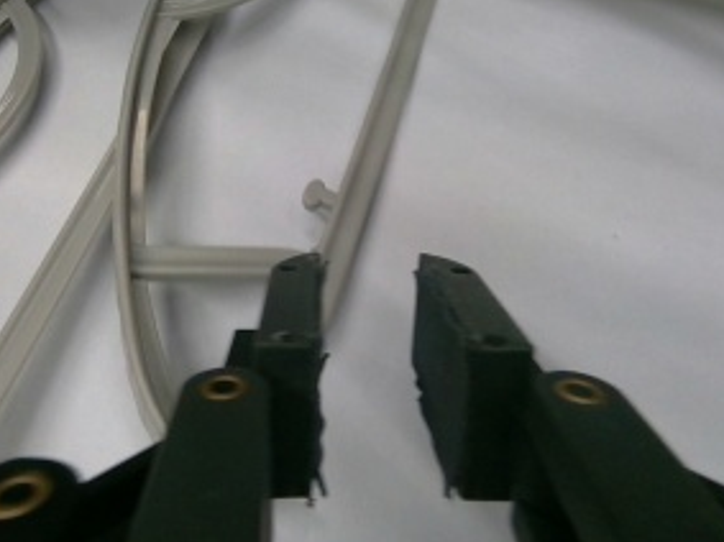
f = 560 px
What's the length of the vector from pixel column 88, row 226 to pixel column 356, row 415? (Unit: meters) 0.106 m
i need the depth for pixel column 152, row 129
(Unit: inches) 7.4 in
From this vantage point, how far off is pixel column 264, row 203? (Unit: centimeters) 18.3 cm
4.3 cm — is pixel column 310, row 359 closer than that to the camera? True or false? False
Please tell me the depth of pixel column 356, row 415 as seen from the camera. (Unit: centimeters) 15.1 cm
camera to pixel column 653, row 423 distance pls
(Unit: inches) 6.0 in
